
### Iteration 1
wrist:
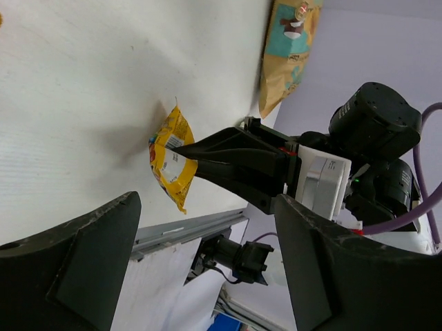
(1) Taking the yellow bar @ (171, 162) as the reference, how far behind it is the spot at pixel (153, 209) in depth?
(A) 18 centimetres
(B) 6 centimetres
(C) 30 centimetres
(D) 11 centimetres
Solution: D
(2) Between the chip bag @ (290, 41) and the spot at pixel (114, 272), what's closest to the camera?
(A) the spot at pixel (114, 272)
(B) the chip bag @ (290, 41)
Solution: A
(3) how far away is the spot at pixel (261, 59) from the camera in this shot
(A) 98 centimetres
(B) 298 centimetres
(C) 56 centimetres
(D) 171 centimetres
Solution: C

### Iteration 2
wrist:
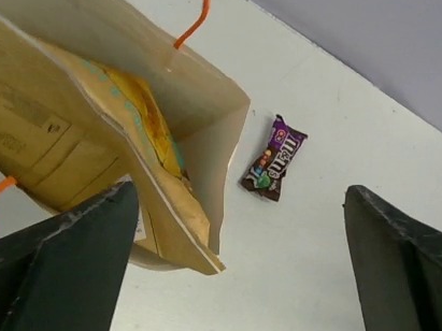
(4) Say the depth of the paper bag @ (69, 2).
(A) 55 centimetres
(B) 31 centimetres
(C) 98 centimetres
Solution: B
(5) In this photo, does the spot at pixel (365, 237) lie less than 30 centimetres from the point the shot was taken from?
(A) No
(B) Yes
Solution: B
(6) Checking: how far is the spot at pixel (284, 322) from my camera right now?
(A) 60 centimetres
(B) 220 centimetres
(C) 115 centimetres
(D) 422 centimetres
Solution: A
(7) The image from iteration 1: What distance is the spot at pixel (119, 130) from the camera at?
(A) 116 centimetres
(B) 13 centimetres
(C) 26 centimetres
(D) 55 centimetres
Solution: C

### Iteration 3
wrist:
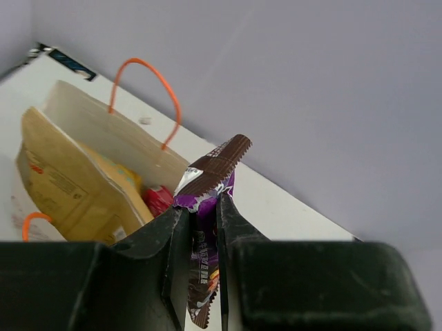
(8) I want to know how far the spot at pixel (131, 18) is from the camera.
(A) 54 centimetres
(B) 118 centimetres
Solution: A
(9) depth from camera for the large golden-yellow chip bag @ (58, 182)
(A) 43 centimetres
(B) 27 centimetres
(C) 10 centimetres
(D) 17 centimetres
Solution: B
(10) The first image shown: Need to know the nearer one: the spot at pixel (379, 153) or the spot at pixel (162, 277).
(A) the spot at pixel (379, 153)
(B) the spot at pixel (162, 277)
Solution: A
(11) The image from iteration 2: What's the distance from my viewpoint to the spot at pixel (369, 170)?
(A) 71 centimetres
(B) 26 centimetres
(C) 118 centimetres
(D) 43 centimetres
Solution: A
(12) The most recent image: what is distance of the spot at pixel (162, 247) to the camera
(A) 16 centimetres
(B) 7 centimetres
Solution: B
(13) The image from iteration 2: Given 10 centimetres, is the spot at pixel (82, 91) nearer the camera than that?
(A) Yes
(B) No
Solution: B
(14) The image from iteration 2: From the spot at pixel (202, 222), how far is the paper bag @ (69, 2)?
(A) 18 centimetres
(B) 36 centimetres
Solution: A
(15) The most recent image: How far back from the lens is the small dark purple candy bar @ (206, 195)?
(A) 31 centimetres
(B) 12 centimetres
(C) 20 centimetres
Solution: B
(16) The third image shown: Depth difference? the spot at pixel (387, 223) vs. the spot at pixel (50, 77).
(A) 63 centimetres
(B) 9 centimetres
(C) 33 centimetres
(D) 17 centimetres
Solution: D
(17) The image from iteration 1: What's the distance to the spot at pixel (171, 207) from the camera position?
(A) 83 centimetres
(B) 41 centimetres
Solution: B
